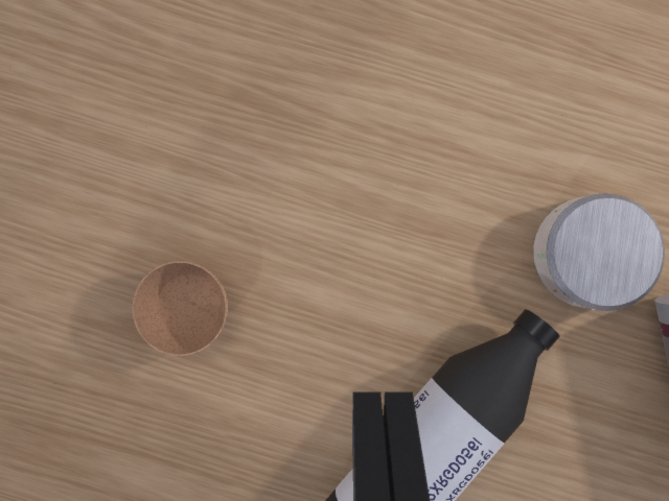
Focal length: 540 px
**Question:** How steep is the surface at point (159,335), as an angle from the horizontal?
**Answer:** around 67°

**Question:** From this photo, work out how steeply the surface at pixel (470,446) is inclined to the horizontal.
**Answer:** around 11°

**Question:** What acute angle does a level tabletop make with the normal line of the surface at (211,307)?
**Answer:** around 90°

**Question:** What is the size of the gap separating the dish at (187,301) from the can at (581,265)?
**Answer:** around 23 cm

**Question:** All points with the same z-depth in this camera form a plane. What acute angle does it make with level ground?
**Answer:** around 1°

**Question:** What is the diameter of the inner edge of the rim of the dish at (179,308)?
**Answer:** around 7 cm

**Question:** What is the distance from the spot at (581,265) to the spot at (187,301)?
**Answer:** around 29 cm

